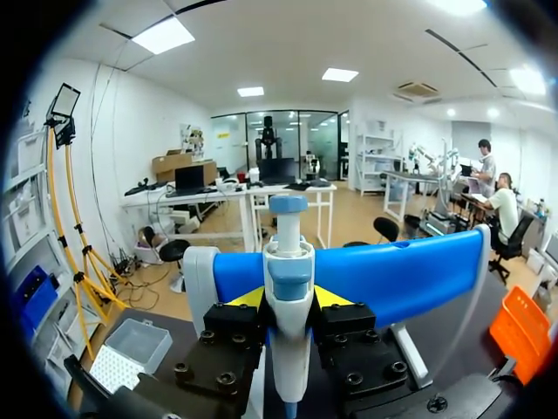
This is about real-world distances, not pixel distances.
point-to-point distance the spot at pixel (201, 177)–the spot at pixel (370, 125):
4.08 metres
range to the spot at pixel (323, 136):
5.31 metres
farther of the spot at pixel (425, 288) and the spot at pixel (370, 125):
The spot at pixel (370, 125)
